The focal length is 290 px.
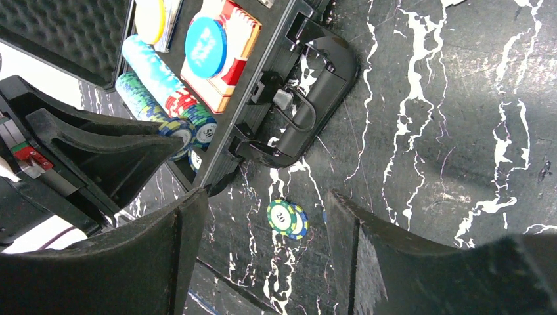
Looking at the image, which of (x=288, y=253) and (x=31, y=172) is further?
(x=288, y=253)

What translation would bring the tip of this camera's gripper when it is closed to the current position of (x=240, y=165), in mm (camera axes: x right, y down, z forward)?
(-39, -12, 197)

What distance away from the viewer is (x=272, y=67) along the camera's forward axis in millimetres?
245

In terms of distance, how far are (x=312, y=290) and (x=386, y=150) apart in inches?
6.90

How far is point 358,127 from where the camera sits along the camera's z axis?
24.7 centimetres

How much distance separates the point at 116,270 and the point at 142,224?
1.07 inches

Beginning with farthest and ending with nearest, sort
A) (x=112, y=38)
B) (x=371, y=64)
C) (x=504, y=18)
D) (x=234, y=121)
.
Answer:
(x=112, y=38) > (x=234, y=121) > (x=371, y=64) > (x=504, y=18)

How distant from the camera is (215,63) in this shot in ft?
0.770

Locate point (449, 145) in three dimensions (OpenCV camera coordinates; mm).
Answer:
(124, -11, 206)

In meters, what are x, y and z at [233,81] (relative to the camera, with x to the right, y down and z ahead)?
(-0.041, -0.070, 0.253)

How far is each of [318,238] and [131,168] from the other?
0.187 metres

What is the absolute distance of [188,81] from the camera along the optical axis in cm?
28.4

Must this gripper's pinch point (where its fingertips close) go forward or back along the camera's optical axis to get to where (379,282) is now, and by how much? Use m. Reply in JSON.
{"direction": "back", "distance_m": 0.076}

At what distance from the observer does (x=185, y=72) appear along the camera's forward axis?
0.936 feet

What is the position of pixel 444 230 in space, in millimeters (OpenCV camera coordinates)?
(127, 54, 218)

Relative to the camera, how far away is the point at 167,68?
0.315 meters

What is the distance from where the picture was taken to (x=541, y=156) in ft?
0.578

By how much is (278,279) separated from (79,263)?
31.1cm

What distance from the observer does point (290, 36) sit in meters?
0.219

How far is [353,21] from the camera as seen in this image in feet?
0.768

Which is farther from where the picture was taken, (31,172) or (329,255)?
(329,255)

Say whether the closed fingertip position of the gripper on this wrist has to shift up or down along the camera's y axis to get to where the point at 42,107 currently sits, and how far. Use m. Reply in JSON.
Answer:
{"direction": "up", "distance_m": 0.047}

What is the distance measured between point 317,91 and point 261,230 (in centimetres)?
18.4

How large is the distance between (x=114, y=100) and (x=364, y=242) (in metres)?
0.574

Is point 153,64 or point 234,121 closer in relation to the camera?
point 234,121

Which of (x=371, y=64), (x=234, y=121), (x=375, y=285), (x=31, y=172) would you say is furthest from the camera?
(x=234, y=121)

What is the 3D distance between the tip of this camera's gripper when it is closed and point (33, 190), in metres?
0.127
